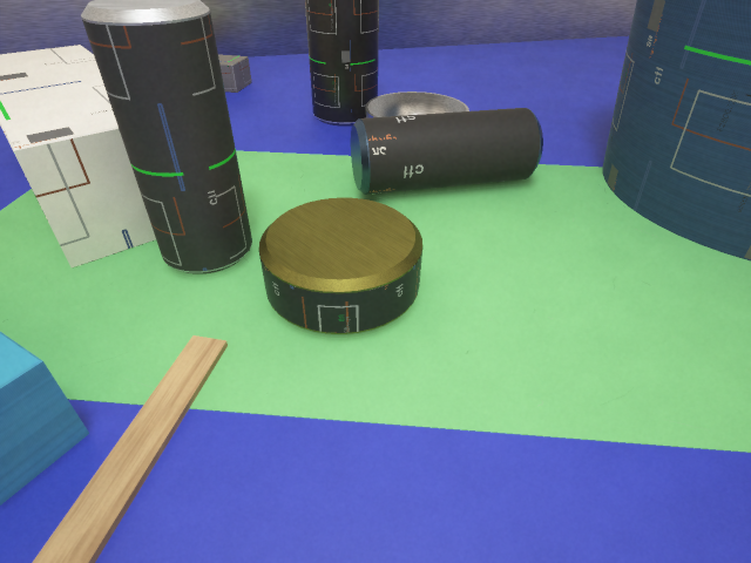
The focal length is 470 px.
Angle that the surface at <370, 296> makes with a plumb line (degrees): 0
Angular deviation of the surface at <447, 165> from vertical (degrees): 0
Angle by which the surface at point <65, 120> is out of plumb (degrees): 90
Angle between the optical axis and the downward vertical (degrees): 51
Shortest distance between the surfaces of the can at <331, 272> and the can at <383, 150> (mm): 47
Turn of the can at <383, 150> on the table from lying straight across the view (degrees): 12
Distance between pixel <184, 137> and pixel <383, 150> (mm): 134
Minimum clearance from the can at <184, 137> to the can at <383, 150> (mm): 84
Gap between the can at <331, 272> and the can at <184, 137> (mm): 21
